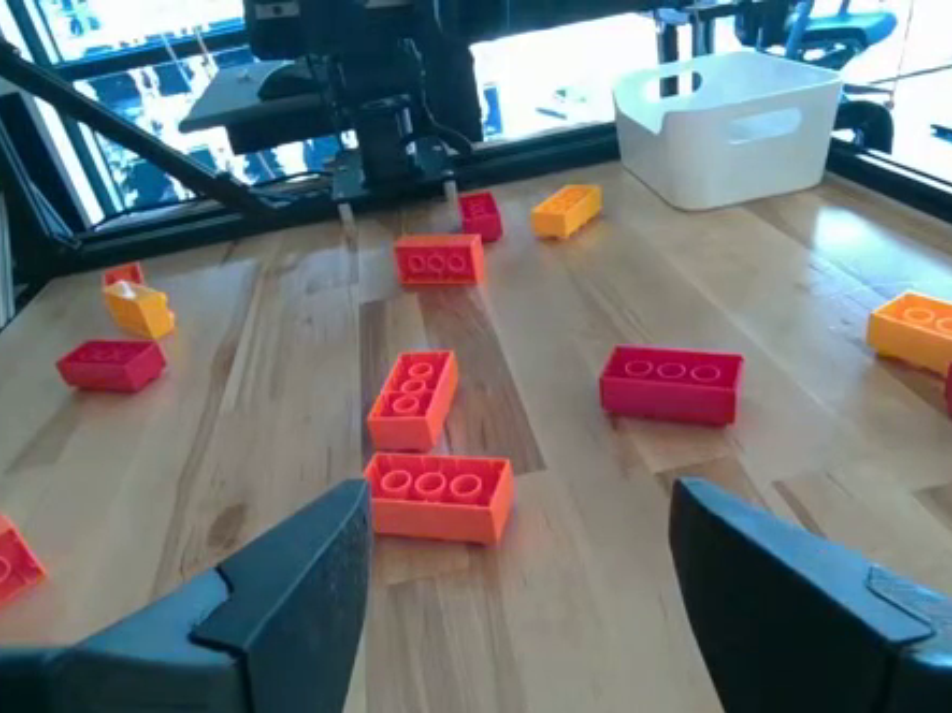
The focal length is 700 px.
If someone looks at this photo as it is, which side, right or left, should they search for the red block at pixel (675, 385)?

right

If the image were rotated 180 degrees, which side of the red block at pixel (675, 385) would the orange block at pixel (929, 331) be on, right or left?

left

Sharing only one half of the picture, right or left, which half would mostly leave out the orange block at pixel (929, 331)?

left

